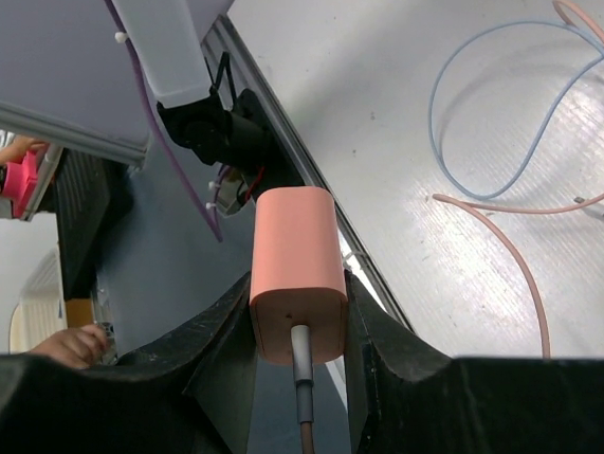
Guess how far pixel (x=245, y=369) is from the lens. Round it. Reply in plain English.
Looks like 0.07 m.
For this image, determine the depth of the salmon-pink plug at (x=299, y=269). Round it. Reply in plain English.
Roughly 0.12 m from the viewpoint.
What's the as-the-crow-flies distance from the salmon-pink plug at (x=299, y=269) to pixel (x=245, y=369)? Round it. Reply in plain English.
0.06 m
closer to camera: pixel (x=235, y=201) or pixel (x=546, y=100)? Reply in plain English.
Going with pixel (x=546, y=100).
